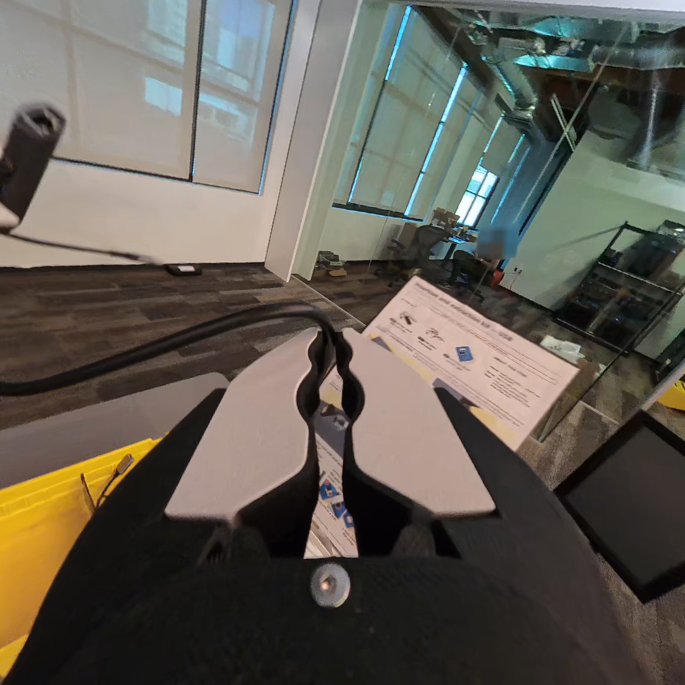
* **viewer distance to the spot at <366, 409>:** 8.8 cm
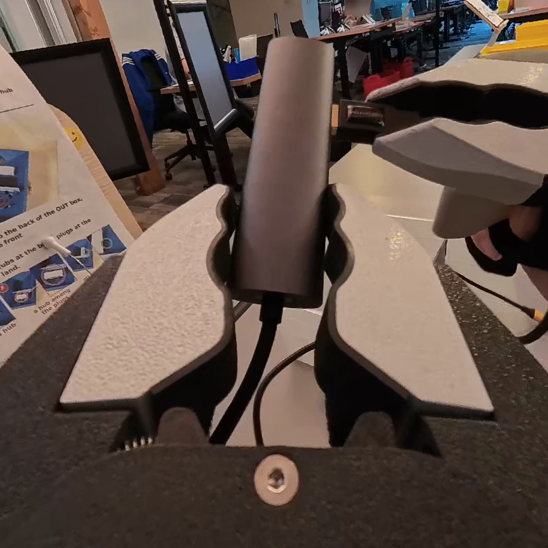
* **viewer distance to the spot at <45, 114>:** 35.7 cm
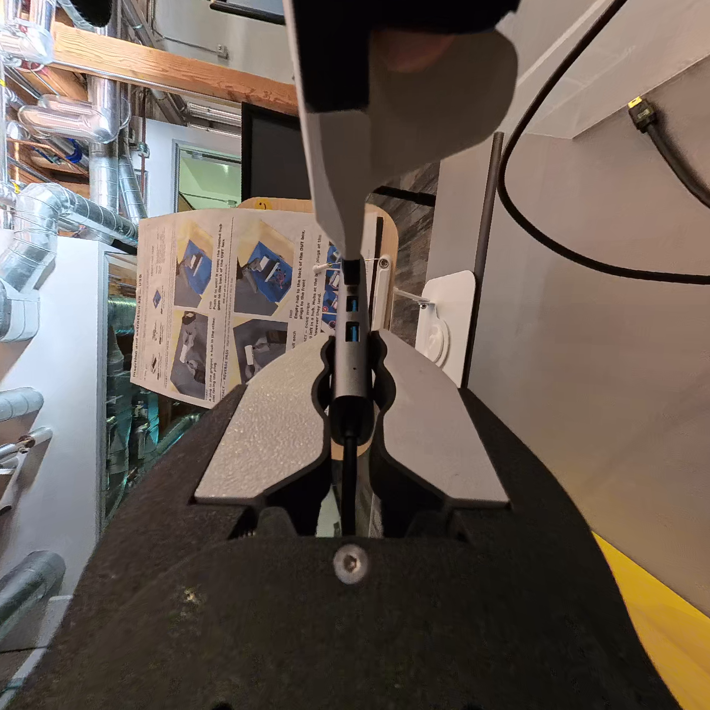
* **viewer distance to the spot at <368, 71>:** 6.6 cm
